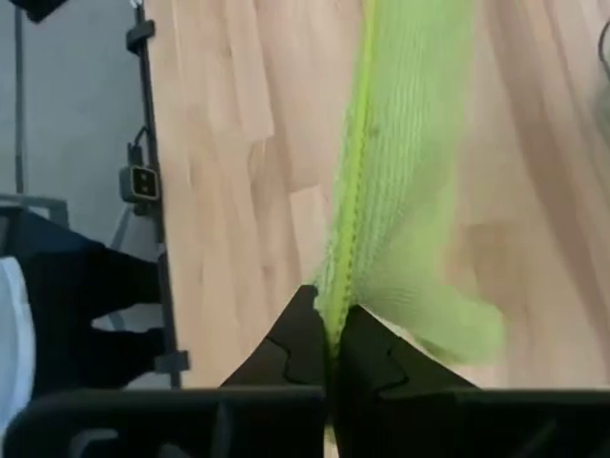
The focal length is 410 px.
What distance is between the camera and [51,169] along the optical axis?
2.052 metres

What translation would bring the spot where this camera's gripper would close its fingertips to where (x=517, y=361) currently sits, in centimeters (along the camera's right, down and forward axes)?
(18.6, 10.0, 26.6)

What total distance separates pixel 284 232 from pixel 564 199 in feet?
0.941

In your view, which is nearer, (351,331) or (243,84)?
(351,331)

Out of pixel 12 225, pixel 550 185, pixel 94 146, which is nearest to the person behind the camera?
pixel 550 185

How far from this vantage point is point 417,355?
0.227 feet

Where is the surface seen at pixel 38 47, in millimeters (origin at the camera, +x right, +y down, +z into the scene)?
(-1497, -1018, 2239)

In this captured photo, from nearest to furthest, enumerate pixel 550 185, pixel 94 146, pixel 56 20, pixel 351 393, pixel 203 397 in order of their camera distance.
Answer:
pixel 203 397
pixel 351 393
pixel 550 185
pixel 94 146
pixel 56 20

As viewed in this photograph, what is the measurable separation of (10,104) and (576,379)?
9.400 ft

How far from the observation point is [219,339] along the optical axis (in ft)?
1.709

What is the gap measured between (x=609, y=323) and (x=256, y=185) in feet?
1.262

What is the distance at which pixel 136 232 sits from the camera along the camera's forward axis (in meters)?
1.698

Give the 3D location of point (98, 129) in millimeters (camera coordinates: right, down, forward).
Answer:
(-994, -479, 1933)

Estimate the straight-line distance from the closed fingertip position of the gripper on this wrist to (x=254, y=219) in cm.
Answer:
41.4

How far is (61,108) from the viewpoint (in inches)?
82.02

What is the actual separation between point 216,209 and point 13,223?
123.2 centimetres

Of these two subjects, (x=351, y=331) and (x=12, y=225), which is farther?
(x=12, y=225)

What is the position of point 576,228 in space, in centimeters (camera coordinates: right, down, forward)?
(23.8, 0.0, 36.8)

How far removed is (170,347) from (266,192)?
0.251 metres

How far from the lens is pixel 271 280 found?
49.7 cm

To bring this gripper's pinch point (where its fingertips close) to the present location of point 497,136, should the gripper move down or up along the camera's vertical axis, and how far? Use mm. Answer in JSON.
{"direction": "up", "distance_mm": 109}

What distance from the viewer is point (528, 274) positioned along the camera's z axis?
380mm

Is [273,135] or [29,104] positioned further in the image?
[29,104]

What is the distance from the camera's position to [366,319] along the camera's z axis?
0.084m

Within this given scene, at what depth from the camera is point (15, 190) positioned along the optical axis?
2172 mm

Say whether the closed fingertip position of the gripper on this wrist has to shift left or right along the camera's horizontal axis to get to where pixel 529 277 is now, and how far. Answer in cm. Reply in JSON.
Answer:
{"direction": "right", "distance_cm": 19.7}

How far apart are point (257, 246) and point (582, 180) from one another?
1.122ft
